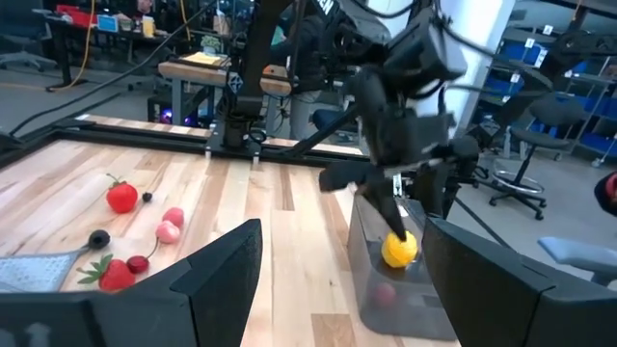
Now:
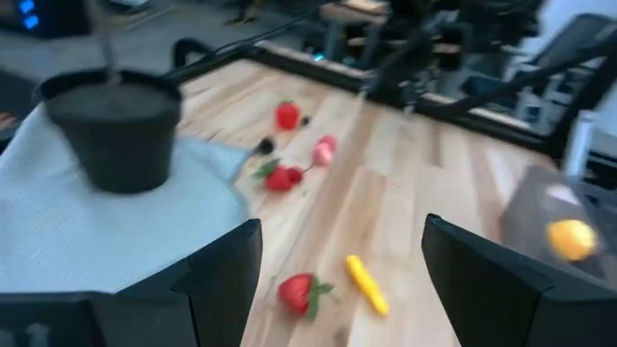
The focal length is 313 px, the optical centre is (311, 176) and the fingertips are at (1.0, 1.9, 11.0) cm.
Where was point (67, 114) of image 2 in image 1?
out of view
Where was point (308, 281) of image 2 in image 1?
out of view
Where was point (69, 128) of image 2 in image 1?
out of view
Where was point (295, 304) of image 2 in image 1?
out of view
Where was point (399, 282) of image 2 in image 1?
[266, 343]
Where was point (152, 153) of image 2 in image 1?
out of view
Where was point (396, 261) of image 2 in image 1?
[262, 320]
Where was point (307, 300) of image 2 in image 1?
out of view
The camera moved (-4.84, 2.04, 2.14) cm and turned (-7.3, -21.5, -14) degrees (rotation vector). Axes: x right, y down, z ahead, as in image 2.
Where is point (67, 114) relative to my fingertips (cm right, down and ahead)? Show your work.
Same point in image 1: out of view, so can't triangulate
Depth ≈ 25.4 cm
Right of the camera ≈ -20.1 cm
Down from the camera ≈ -5.1 cm
Offset = (right, down, depth) − fingertips = (-20.1, -5.1, 25.4) − (1.0, 1.9, 11.0) = (-21.1, -7.0, 14.4) cm
If I closed now, would that point be between the fingertips? no
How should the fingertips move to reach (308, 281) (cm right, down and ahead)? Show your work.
Same point in image 1: out of view, so can't triangulate
Depth ≈ 25.9 cm
Right of the camera = (x − centre x) × depth / focal length = (308 − 311) × 25.9 / 313 = -0.2 cm
Down from the camera = (y − centre y) × depth / focal length = (281 − 176) × 25.9 / 313 = 8.7 cm
Offset = (right, down, depth) − fingertips = (-0.2, 8.7, 25.9) − (1.0, 1.9, 11.0) = (-1.2, 6.8, 14.9) cm
If I closed now, would that point be between the fingertips? no
